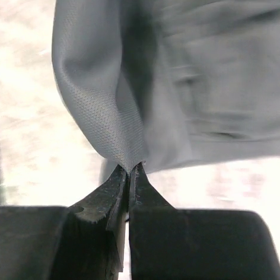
In the actual world, the spot at pixel x=177, y=27 is how far from the t-shirt at pixel x=105, y=98 (cm)? Return JSON.
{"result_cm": 14.4}
Need depth of the t-shirt at pixel x=105, y=98 from the camera. Use cm. Return JSON.
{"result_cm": 13.4}
How far apart, point to point, are the spot at pixel x=127, y=165 and the spot at pixel x=166, y=83 (cm)? Return JSON.
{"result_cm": 13.8}
How far off is the spot at pixel x=46, y=135 from whoever took this picture (cm)? Return JSON.
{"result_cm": 26.8}
What's the distance between the spot at pixel x=82, y=156 and the spot at pixel x=46, y=135 (cm)? Return JSON.
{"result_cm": 4.8}
please estimate depth for the spot at pixel x=177, y=27
Use cm. Return JSON.
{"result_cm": 23.1}
Say the depth of the spot at pixel x=166, y=83. Use cm. Return JSON.
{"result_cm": 24.1}
